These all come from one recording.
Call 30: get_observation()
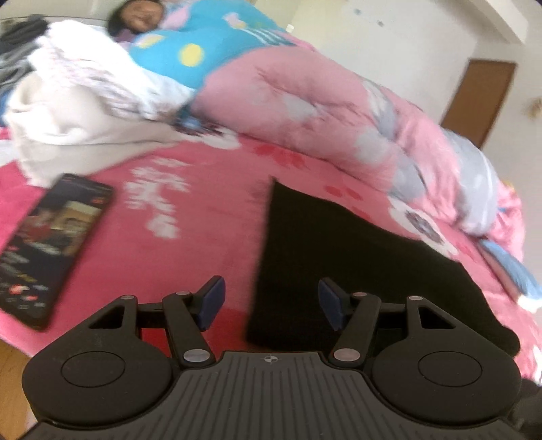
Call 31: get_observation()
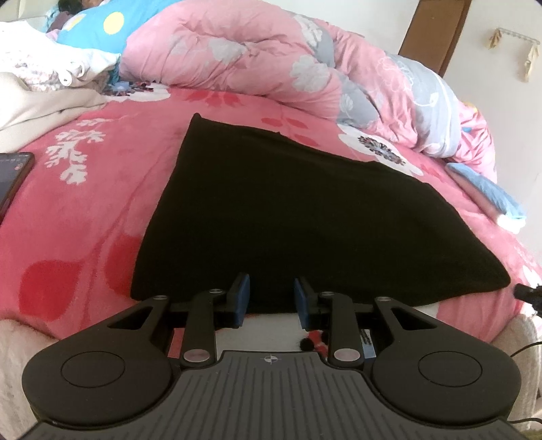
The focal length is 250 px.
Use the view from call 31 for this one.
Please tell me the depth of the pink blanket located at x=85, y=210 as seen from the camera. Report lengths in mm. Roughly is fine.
155 mm
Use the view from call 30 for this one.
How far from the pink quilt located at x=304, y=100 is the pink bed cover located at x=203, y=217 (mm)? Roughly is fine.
415 mm
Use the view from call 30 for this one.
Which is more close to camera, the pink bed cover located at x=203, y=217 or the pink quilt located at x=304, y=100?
The pink bed cover
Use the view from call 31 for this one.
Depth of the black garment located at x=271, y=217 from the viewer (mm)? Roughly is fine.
213 mm
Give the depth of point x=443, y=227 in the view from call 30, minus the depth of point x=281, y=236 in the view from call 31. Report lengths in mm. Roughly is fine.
453 mm
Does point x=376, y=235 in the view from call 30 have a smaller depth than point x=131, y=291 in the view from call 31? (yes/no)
No
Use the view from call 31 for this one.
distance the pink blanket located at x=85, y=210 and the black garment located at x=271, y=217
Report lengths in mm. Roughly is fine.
152 mm
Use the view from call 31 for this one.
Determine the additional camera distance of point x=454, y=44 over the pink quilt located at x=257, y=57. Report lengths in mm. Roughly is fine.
878 mm
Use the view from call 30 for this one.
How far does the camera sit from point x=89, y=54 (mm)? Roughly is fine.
232 mm
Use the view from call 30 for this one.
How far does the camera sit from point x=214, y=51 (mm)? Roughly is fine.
462 mm
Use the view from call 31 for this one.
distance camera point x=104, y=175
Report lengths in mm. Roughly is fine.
191 mm
